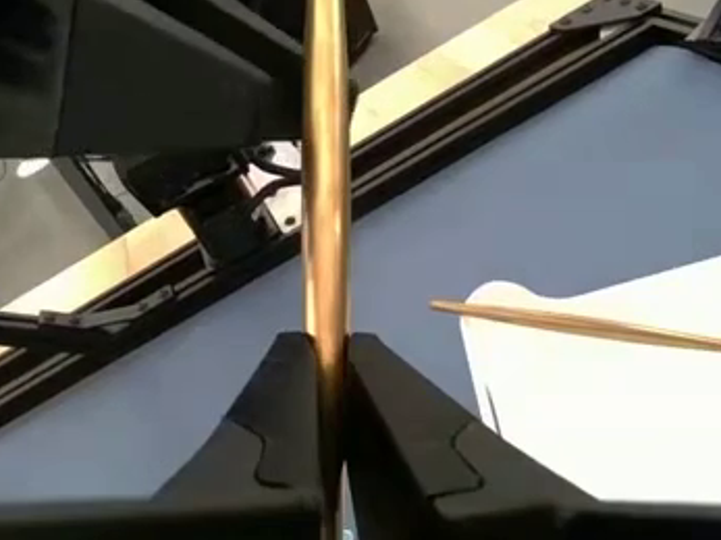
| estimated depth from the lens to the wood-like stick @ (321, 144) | 4 in. |
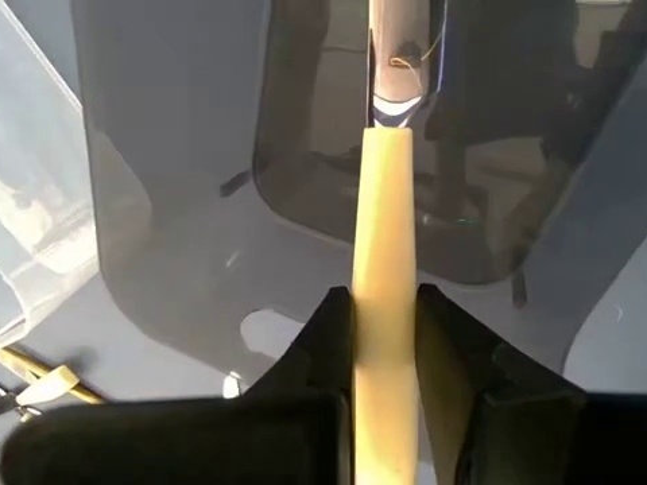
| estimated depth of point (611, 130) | 5 in. |
